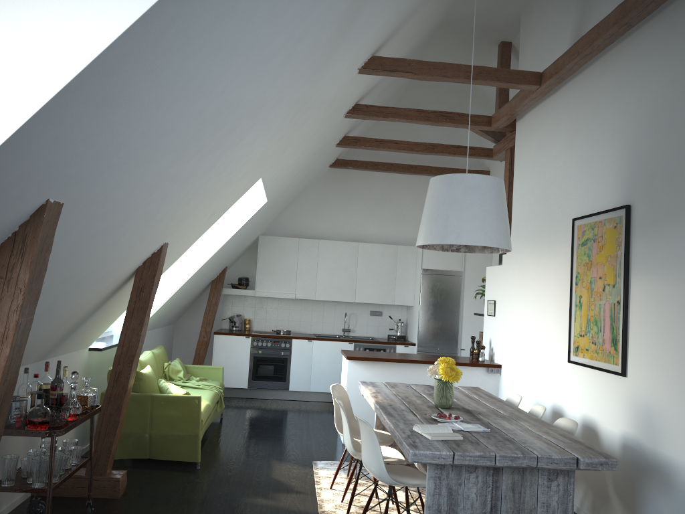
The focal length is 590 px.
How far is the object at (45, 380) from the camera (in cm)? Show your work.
Edge pixels: (47, 361), (44, 404)
Real size ≈ 27.6 cm
Apparent size = √((47 - 44)² + (404 - 361)²) = 43 px
Distance = focal length × real size / apparent size = 590 × 27.6 / 43 = 378.7 cm
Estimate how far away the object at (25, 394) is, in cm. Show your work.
Edge pixels: (25, 367), (22, 428)
Real size ≈ 34.9 cm
Apparent size = √((25 - 22)² + (428 - 367)²) = 61 px
Distance = focal length × real size / apparent size = 590 × 34.9 / 61 = 337.6 cm
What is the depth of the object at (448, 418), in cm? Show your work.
Edge pixels: (432, 417), (463, 418)
Real size ≈ 20.3 cm
Apparent size = √((463 - 432)² + (418 - 417)²) = 31 px
Distance = focal length × real size / apparent size = 590 × 20.3 / 31 = 386.4 cm
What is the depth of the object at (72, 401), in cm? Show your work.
Edge pixels: (72, 372), (76, 419)
Real size ≈ 28.5 cm
Apparent size = √((76 - 72)² + (419 - 372)²) = 47 px
Distance = focal length × real size / apparent size = 590 × 28.5 / 47 = 357.8 cm
